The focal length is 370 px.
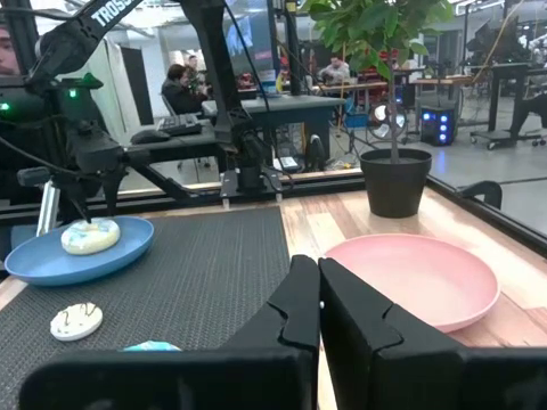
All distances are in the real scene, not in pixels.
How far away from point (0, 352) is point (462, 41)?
434.6cm

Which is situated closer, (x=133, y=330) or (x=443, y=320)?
(x=443, y=320)

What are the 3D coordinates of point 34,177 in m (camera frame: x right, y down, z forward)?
(-0.324, -0.038, 0.506)

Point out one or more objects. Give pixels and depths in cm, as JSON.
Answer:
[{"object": "cream donut", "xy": [90, 237], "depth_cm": 56.0}]

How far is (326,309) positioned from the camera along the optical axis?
3.41 inches

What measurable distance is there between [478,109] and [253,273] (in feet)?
13.483

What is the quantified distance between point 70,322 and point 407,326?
413 mm

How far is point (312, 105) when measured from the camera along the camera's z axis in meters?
1.311

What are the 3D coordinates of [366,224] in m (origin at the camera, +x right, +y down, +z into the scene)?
(0.151, 0.033, 0.598)

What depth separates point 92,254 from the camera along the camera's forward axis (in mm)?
570

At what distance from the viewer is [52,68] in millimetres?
494

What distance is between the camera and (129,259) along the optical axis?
1.717 feet

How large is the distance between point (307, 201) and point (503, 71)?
3.889 m

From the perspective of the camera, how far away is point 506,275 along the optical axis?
0.427 meters

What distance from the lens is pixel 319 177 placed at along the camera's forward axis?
0.825 m

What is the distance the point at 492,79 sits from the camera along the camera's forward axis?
3.676m

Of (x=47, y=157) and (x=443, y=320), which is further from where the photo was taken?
(x=47, y=157)

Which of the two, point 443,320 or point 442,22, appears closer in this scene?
point 443,320
